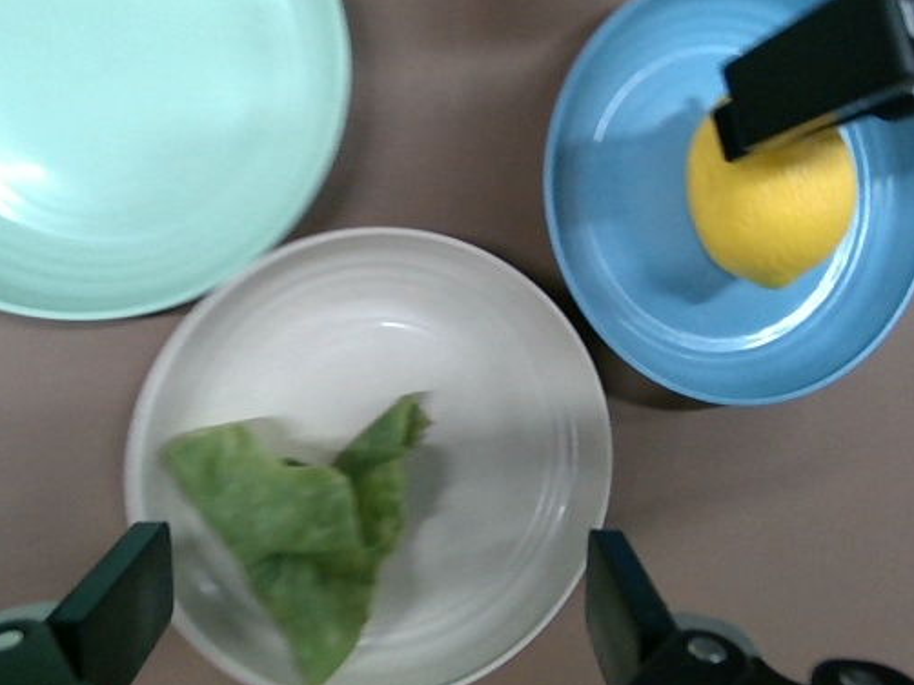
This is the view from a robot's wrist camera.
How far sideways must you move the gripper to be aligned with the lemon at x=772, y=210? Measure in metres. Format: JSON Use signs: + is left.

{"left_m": -0.140}

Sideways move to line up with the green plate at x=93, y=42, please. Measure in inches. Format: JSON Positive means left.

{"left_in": 4.7}

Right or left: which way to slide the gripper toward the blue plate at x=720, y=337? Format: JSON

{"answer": "right"}

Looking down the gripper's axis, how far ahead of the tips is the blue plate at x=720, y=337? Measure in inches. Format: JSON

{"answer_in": 6.6}

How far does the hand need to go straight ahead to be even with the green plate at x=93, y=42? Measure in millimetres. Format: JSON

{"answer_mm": 126}

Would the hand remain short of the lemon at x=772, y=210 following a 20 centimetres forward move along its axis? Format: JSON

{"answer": false}

